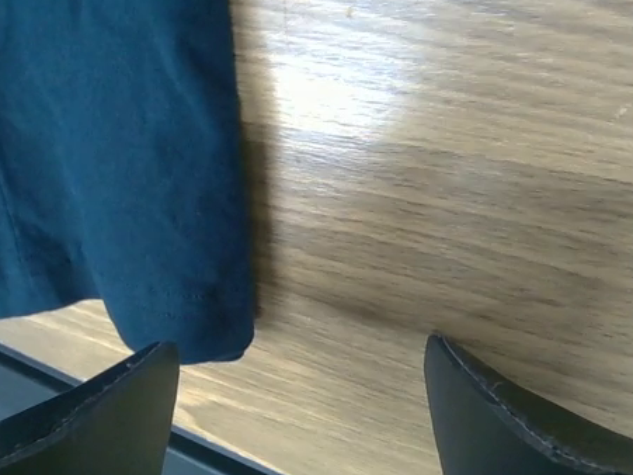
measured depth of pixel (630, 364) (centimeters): 12.1
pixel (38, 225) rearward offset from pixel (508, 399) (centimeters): 9.9
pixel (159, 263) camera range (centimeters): 16.2
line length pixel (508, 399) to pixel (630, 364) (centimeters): 4.4
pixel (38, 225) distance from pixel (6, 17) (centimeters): 6.7
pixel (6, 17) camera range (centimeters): 16.2
